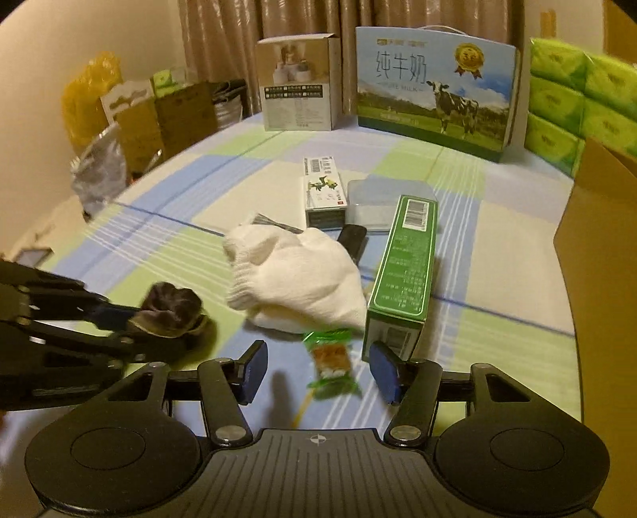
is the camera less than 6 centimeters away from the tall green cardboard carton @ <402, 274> No.
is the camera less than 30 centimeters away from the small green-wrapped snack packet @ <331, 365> Yes.
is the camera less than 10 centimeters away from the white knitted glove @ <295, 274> No.
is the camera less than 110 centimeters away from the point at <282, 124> Yes.
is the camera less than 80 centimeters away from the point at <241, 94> No.
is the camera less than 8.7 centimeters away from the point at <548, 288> No.
